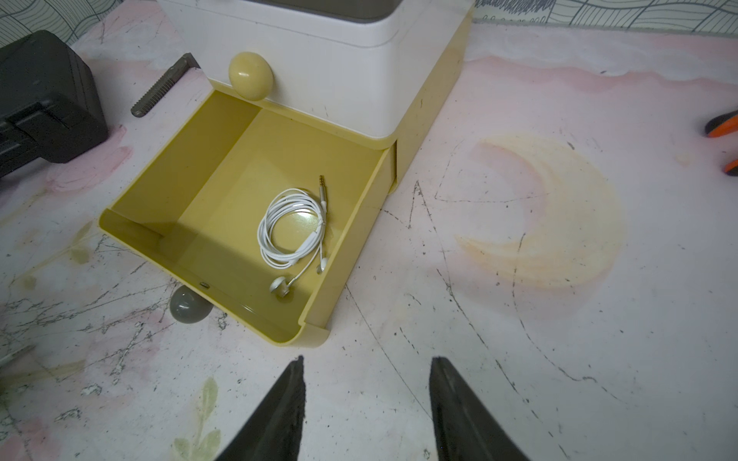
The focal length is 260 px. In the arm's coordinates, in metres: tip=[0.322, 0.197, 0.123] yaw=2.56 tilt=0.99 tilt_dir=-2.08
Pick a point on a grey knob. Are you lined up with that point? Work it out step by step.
Grey knob: at (188, 307)
Spot straight below the gripper: (380, 379)
Gap right in the picture: about -0.138 m
Gap up in the picture: about 0.040 m
Picture right, in the arm's axes = (cos(yaw), sin(yaw)) = (cos(2.56), sin(2.56)) = (-0.836, 0.549)
Picture up, in the arm's axes = (-sin(yaw), cos(yaw)) = (-0.549, -0.836)
Move = gap right * picture right + gap up * picture up = -0.138 * (-0.836, 0.549) + 0.040 * (-0.549, -0.836) = (0.093, -0.109) m
New position = tip + move = (0.322, 0.197) + (0.093, -0.109) = (0.415, 0.088) m
Distance to move = sqrt(0.093^2 + (-0.109)^2) = 0.143 m
Lined up (within 0.02 m)? 0.143 >= 0.02, so no
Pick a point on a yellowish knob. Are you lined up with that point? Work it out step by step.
Yellowish knob: at (250, 76)
Spot straight below the gripper: (380, 379)
Gap right in the picture: about -0.079 m
Gap up in the picture: about 0.161 m
Picture right, in the arm's axes = (cos(yaw), sin(yaw)) = (cos(2.56), sin(2.56)) = (-0.836, 0.549)
Picture up, in the arm's axes = (-sin(yaw), cos(yaw)) = (-0.549, -0.836)
Move = gap right * picture right + gap up * picture up = -0.079 * (-0.836, 0.549) + 0.161 * (-0.549, -0.836) = (-0.022, -0.178) m
New position = tip + move = (0.322, 0.197) + (-0.022, -0.178) = (0.300, 0.019) m
Distance to move = sqrt((-0.022)^2 + (-0.178)^2) = 0.179 m
Lined up (within 0.02 m)? 0.179 >= 0.02, so no
